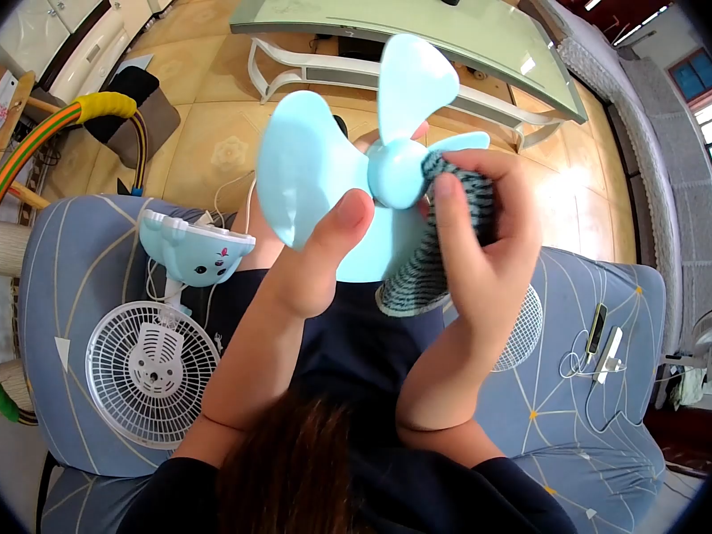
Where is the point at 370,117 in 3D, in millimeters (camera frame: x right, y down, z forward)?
(58, -573, 942)

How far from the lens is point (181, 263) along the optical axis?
268 mm

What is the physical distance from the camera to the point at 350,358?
370mm

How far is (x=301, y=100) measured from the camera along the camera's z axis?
10.6 cm

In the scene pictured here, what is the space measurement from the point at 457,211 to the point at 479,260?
0.03 m

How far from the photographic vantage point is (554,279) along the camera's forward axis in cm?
52.9

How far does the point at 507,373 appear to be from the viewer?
1.654 feet

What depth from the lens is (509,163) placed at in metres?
0.13

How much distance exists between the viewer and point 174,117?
72.5cm

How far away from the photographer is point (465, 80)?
0.78m

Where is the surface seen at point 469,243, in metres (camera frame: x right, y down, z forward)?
(0.063, -0.013, 0.141)

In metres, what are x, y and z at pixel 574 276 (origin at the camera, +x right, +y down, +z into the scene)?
(0.569, 0.025, 0.546)

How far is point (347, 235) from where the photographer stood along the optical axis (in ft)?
0.36
